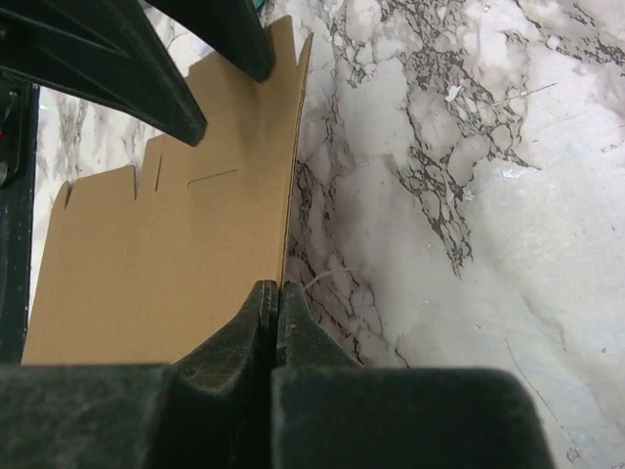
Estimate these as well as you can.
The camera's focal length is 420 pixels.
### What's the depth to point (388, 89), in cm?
~23.6 cm

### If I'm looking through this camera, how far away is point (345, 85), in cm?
~25.1 cm

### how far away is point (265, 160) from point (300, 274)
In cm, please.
~7.7 cm

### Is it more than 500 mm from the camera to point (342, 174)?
nope

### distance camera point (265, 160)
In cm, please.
~18.6 cm

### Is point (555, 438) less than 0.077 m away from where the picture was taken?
nope

